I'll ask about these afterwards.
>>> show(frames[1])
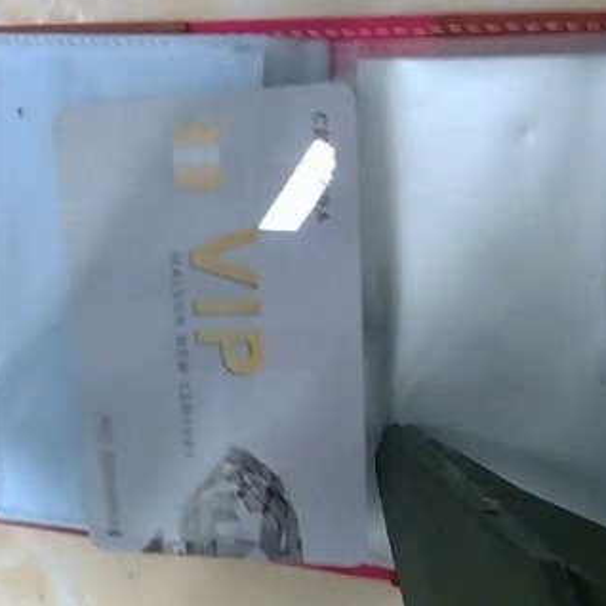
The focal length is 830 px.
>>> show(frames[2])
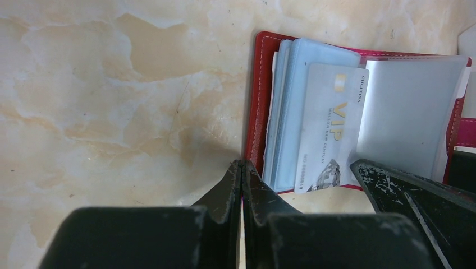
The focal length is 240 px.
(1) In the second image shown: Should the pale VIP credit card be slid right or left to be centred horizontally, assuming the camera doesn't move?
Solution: Left.
